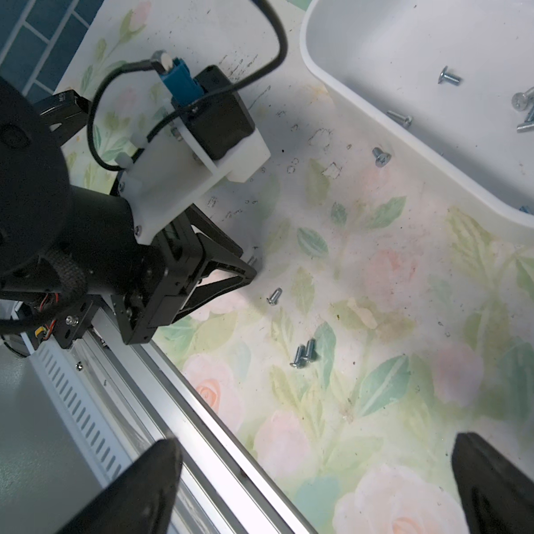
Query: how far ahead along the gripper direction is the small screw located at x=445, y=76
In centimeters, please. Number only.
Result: 22.7
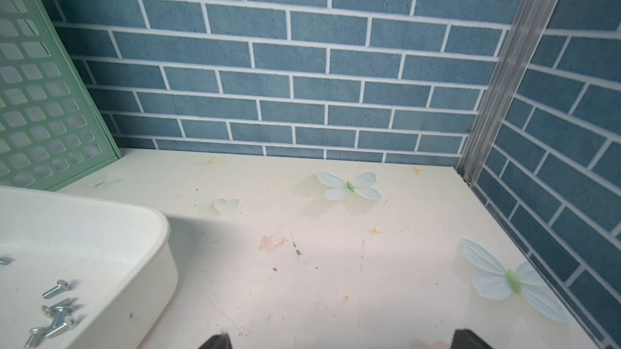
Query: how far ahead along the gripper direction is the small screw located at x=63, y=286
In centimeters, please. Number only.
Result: 10.0
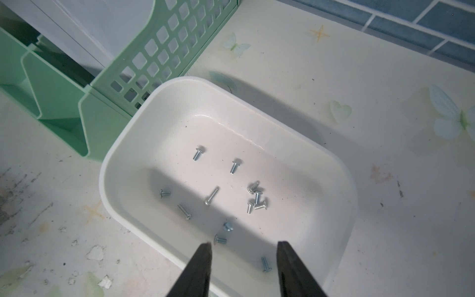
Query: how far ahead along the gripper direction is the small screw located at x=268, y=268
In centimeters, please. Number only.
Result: 6.6
